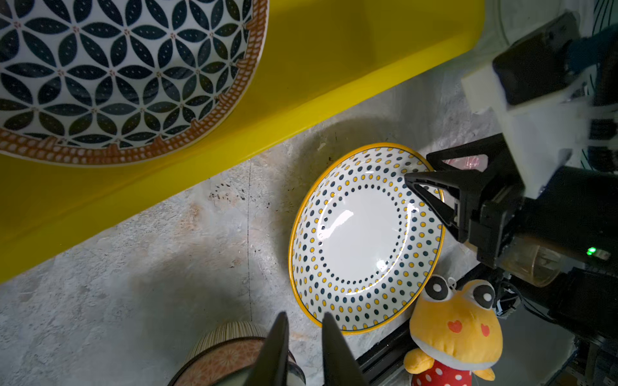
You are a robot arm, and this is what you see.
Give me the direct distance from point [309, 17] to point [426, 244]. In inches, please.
~10.7 inches
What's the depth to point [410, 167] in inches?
Its depth is about 9.7 inches.
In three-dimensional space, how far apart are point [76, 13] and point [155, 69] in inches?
That's roughly 1.7 inches.
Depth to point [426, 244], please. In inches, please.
Roughly 11.1 inches.
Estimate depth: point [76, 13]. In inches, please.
5.1 inches, roughly.
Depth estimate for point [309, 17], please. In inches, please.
I'd estimate 7.7 inches.
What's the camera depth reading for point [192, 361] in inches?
I'd say 6.4 inches.
